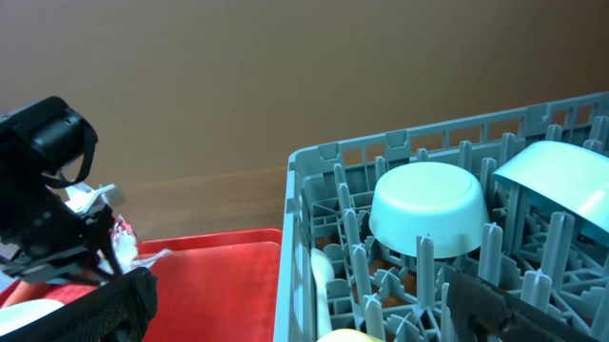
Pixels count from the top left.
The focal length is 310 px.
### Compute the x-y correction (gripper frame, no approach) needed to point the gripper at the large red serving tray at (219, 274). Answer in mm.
Move the gripper 104 mm left and 207 mm down.

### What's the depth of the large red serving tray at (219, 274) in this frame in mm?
384 mm.

